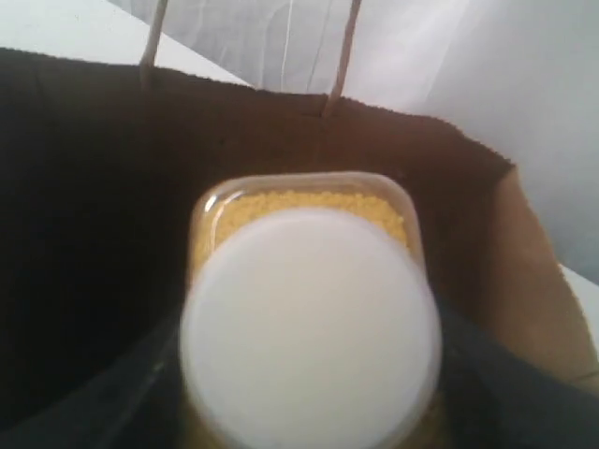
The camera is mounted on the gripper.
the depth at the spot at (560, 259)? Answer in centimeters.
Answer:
58.8
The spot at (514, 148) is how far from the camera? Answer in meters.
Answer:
0.526
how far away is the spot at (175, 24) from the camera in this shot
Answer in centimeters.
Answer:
77.9
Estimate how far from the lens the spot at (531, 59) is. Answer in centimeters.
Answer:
45.7
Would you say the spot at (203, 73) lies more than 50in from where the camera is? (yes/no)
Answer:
no
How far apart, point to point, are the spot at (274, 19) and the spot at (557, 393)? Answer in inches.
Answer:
25.6
